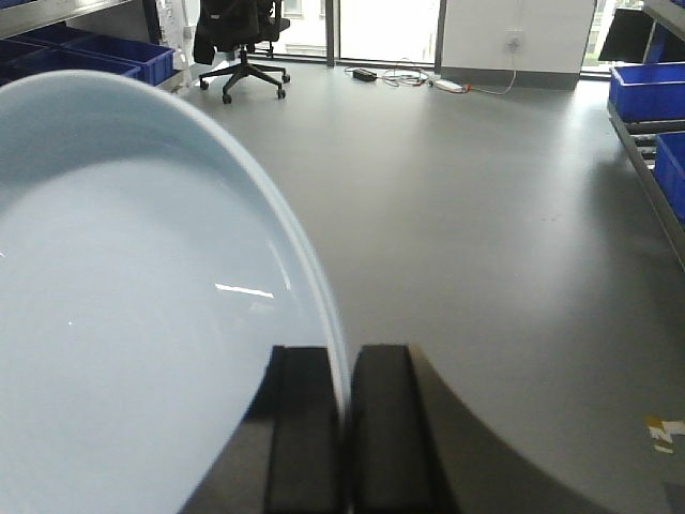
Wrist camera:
Could you work out the distance between point <394, 150> and the pale-blue plate located at <139, 320>, in m?
2.71 meters

Point <565, 55> from point <410, 317>, distance, in m?
2.83 meters

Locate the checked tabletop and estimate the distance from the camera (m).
not visible

